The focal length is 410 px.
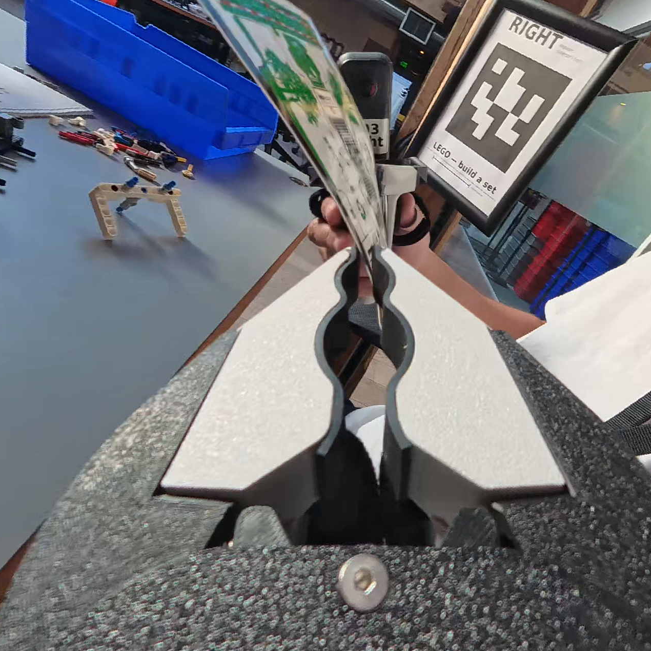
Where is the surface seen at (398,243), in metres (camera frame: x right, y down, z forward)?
(0.063, -0.070, 0.329)

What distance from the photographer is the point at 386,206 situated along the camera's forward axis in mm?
259

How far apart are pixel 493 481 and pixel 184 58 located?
2.781ft

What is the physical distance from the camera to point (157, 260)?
0.339 m

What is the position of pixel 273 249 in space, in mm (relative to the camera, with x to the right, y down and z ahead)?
(-51, -86, 447)

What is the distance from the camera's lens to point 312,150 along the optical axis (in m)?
0.125

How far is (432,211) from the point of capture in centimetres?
90.6

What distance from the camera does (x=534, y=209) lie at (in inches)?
157.35

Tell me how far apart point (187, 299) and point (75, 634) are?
27.8 cm

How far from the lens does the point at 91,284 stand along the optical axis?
0.286 m

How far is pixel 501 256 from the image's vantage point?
14.427 ft

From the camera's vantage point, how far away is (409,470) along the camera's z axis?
7.3 centimetres

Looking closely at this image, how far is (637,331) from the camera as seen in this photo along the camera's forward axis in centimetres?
26.9

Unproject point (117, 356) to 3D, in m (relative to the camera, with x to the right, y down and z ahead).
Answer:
(-0.113, 0.014, 0.249)
